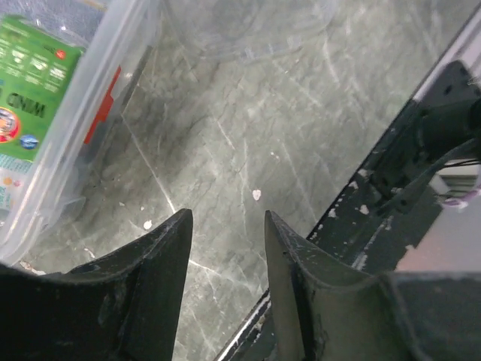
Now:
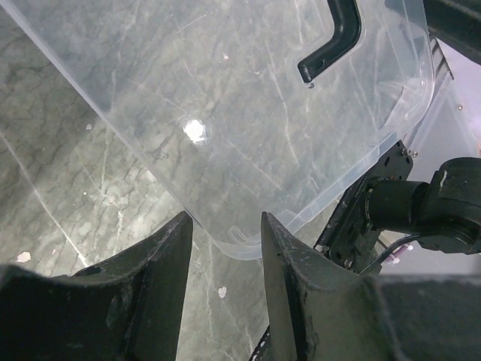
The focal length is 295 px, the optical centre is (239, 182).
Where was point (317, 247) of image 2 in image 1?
[360, 171]
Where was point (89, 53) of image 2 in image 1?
out of view
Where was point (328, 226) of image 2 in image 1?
[374, 151]
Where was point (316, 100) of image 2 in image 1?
[359, 22]
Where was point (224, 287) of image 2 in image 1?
[258, 190]
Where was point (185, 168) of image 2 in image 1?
[223, 73]
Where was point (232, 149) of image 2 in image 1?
[268, 61]
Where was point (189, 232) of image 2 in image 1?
on the gripper
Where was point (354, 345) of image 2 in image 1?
on the gripper
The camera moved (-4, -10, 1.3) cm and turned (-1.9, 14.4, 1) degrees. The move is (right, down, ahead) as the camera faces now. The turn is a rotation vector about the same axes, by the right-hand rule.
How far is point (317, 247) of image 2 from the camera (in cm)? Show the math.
Same point in image 1: (360, 171)
Lens distortion: small
Without the rotation = (360, 171) rotated by (1.9, -14.4, -1) degrees = (280, 161)
Parallax in y = 161 - 247 = -86 px
Pixels from centre = 161 - 182 = -21 px
Depth = (focal length × move down - pixels from centre × move ahead) / parallax = (295 × (-10) - (-21) × 1.3) / (-86) = (-2950 - (-27.3)) / (-86) = -2922.7 / (-86) = 34.0 cm
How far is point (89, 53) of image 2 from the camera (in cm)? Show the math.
Same point in image 1: out of view, so can't triangulate
Estimated depth ≈ 20.9 cm
